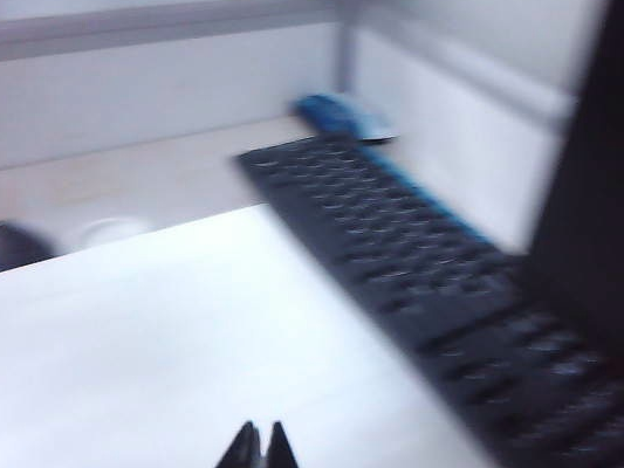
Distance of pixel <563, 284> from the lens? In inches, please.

10.9 inches

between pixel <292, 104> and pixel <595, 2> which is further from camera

pixel <292, 104>

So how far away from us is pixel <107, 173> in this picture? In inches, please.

23.6 inches

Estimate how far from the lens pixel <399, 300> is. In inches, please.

14.4 inches

